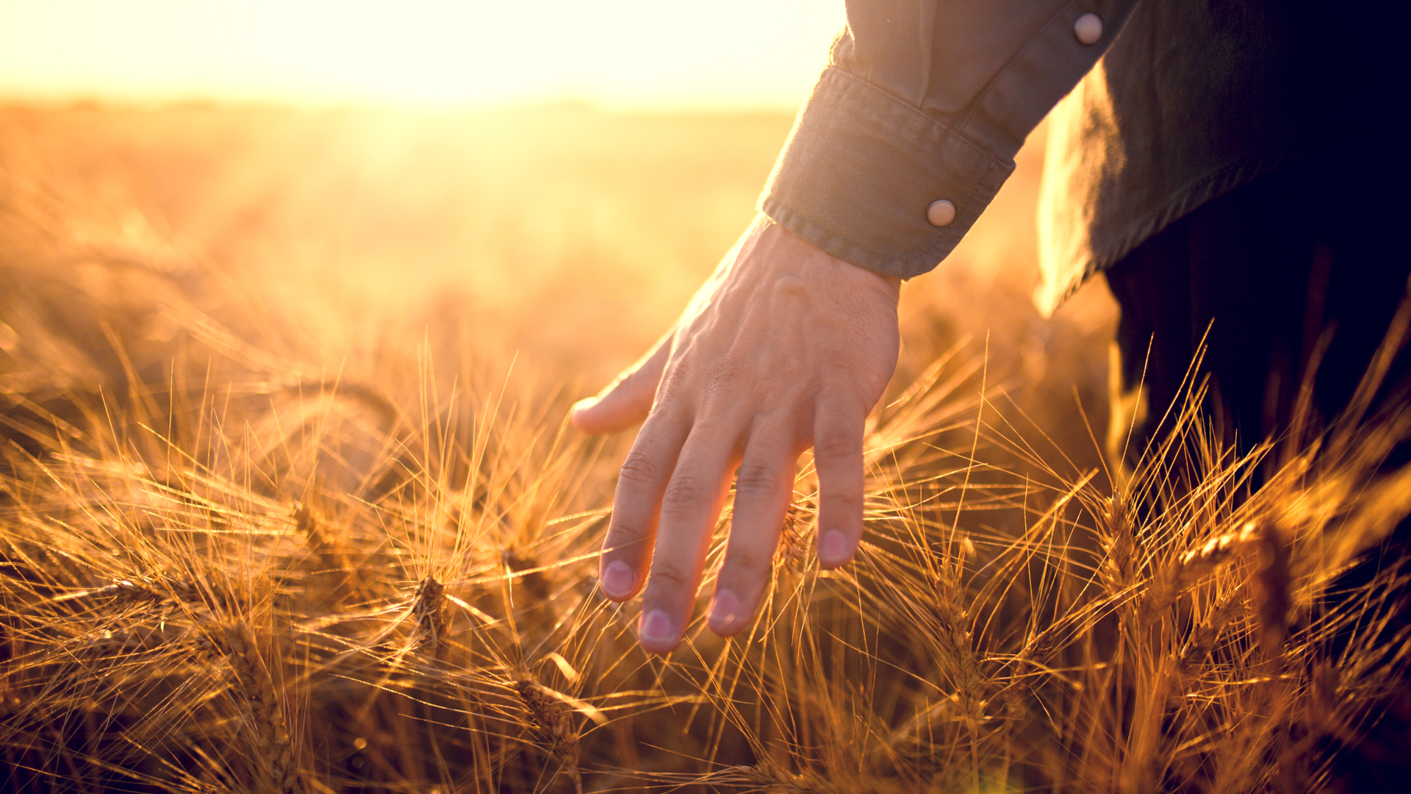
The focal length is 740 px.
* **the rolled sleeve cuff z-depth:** 0.33 meters.
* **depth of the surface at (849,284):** 0.33 meters.
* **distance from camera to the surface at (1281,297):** 0.34 meters.
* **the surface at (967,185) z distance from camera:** 0.34 meters.
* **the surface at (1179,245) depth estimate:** 0.37 meters.
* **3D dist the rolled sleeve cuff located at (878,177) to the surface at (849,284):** 0.05 meters.
